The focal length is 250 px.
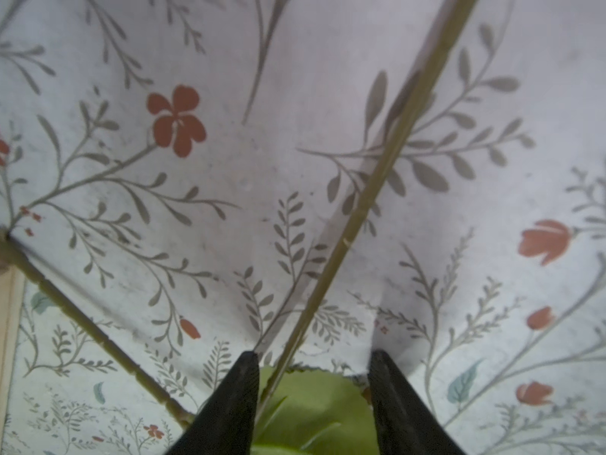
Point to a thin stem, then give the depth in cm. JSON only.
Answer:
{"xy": [365, 204], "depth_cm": 7.2}

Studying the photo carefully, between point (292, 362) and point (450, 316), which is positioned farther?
point (292, 362)

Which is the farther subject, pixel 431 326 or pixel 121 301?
pixel 121 301

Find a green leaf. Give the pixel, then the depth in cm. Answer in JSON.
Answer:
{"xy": [319, 398], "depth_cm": 10.6}

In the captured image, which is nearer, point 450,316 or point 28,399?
point 450,316

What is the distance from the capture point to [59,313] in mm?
132

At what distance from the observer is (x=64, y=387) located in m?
0.166

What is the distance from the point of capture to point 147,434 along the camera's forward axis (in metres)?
0.168

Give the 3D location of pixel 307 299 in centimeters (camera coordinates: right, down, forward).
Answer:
(0.2, 2.4, 9.1)

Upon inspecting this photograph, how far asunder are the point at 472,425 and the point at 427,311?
0.189 feet

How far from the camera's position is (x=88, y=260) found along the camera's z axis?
0.110 metres

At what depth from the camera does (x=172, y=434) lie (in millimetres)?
160

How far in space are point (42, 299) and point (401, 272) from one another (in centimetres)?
16.8

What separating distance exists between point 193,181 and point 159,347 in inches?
3.37

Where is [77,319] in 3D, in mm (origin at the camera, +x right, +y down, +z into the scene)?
(-106, 40, 124)

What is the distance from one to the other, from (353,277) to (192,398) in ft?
0.374

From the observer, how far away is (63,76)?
0.255ft

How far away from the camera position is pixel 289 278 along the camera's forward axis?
89mm

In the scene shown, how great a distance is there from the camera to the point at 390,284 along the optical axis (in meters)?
0.081
